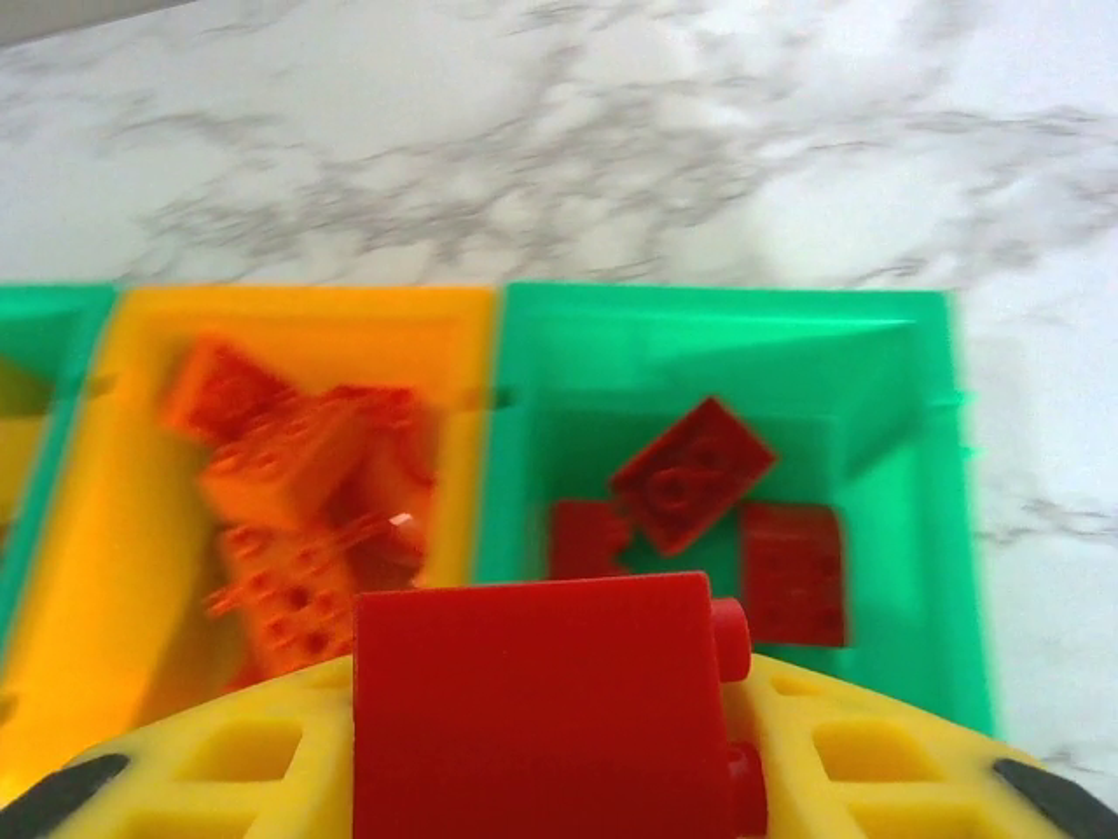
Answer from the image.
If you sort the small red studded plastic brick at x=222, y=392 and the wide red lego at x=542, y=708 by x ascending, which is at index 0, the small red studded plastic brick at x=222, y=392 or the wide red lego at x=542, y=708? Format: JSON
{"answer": "the small red studded plastic brick"}
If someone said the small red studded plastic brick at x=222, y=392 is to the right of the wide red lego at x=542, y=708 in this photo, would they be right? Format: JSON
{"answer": "no"}
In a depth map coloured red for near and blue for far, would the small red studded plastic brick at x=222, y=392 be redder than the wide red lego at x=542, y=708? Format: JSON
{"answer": "no"}
